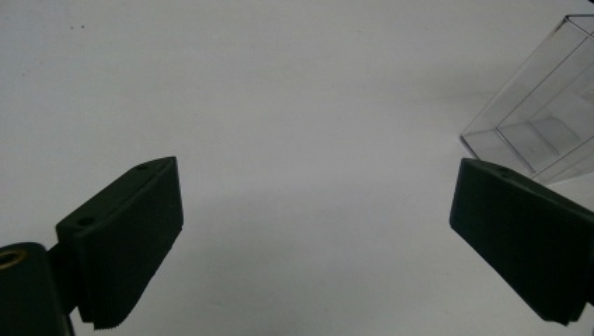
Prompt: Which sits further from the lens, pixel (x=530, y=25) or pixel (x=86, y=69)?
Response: Pixel (x=530, y=25)

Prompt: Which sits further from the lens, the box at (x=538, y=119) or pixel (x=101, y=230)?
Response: The box at (x=538, y=119)

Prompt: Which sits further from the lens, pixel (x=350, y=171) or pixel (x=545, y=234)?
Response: Pixel (x=350, y=171)

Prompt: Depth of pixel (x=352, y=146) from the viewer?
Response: Around 22.3cm

